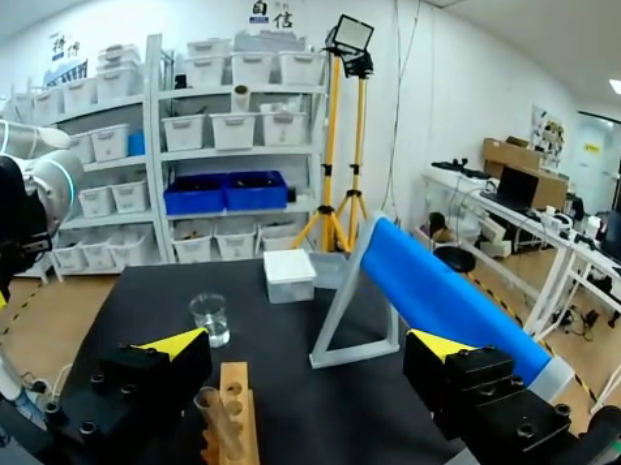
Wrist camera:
I want to know how far the surface at (272, 117) is from the camera. -> About 5.4 feet.
Which one is deeper in the image, the surface at (431, 194) or the surface at (321, 30)? -> The surface at (431, 194).
distance from camera to the surface at (484, 252)? -> About 8.1 feet.
In this image, which is closer: the surface at (168, 212) or the surface at (393, 405)? -> The surface at (393, 405).
